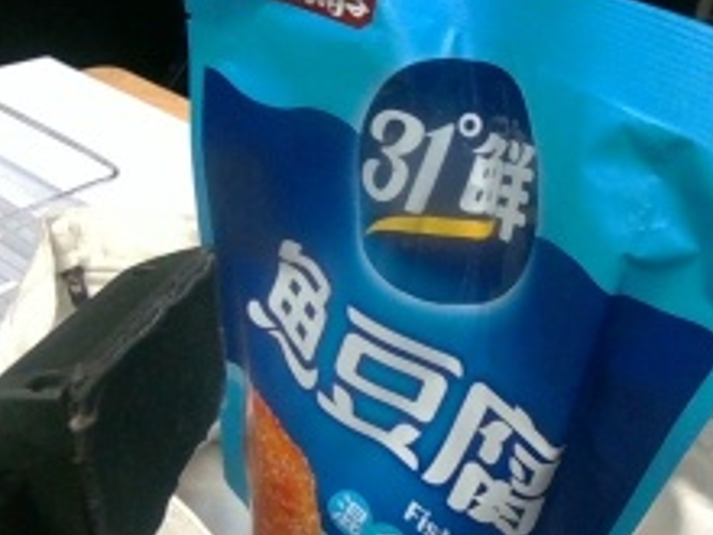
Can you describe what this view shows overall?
A shiny snack packet with Chinese writing fills much of the view, tilted to one side. A dark, blocky object reaches in from the left, with some off-white material and a white surface behind it.
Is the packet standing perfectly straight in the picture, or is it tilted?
The packet appears tilted in the picture.
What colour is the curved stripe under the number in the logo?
Yellow
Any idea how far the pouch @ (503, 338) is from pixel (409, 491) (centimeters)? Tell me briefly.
5.4 centimeters
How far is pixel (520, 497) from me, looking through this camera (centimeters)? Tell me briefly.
The depth is 17.3 centimeters.
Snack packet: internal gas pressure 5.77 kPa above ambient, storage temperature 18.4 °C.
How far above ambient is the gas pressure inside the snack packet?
The gas pressure inside the snack packet is 5.77 kPa above ambient.
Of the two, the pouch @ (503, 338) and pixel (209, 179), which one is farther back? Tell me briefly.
Pixel (209, 179) sits farther back.
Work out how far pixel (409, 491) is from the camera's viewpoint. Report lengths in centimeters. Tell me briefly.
19.7 centimeters, roughly.
